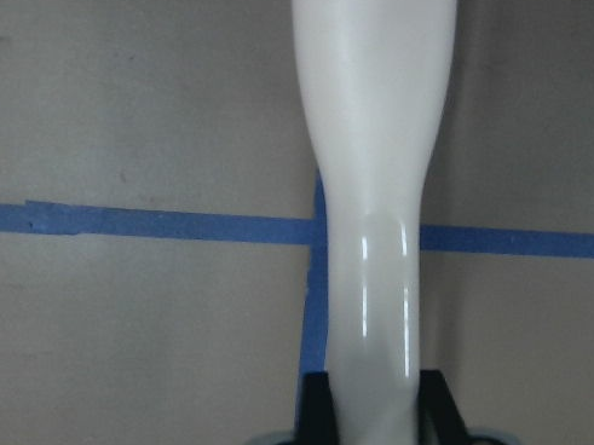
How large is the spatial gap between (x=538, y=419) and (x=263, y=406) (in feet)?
0.373

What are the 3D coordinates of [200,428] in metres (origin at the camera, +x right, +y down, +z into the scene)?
(-0.037, 0.079, 0.222)

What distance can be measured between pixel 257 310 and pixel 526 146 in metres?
0.114

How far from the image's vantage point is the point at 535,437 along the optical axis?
0.757ft

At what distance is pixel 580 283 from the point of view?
0.692 feet

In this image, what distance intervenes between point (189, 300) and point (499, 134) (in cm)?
12.5

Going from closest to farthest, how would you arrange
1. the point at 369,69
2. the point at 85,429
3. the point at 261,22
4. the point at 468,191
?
1. the point at 369,69
2. the point at 261,22
3. the point at 468,191
4. the point at 85,429

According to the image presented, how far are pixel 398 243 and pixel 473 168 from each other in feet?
0.252

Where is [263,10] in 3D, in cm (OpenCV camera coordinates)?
(-1.1, -6.8, 17.7)

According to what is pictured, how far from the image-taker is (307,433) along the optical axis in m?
0.125

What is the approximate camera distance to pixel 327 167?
0.447 feet

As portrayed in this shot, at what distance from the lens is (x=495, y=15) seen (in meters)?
0.180

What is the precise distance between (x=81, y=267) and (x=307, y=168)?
86mm

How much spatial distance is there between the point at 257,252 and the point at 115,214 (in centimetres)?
5.0

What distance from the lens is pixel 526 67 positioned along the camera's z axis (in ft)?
0.610

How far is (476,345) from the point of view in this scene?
8.53 inches

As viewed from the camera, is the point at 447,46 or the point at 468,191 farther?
the point at 468,191

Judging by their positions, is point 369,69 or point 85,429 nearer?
point 369,69

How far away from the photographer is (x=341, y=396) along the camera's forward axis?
0.139 metres

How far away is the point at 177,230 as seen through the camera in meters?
0.198

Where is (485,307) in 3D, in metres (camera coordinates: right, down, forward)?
(0.073, 0.033, 0.212)

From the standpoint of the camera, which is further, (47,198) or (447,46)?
(47,198)

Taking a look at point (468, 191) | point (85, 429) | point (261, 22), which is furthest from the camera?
point (85, 429)
